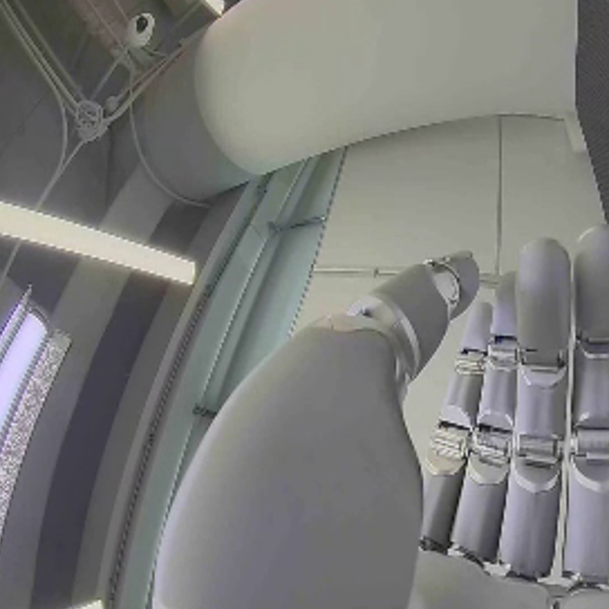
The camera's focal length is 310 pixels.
measured distance the point at (144, 460) to the point at (352, 155) (metres) = 1.7
closest between the point at (148, 193) and the point at (471, 177) = point at (471, 177)
distance from camera to the point at (352, 155) (metres) = 1.8
depth diff the point at (184, 366) - the point at (144, 460) (metres) = 0.3
the point at (462, 238) z distance from camera (metres) = 1.1
